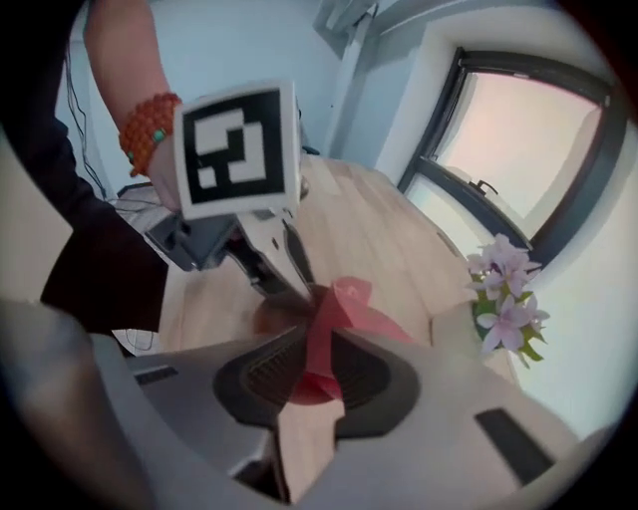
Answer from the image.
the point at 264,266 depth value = 12.8 centimeters
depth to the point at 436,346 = 18.0 centimeters
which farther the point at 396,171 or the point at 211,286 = The point at 396,171
